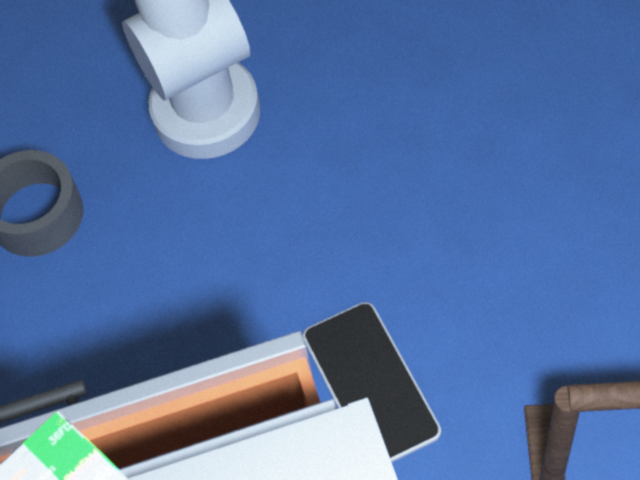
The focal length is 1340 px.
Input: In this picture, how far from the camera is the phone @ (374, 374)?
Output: 1.28 metres
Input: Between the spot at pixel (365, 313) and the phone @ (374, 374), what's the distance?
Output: 0.06 metres
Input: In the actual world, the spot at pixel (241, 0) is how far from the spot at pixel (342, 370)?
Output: 0.47 metres
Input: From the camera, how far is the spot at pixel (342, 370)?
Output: 1.28 metres
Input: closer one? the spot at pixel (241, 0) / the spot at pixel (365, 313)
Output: the spot at pixel (365, 313)
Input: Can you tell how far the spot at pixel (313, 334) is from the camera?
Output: 1.30 metres
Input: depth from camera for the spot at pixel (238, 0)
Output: 1.52 metres
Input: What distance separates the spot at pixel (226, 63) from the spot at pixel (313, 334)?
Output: 0.28 metres
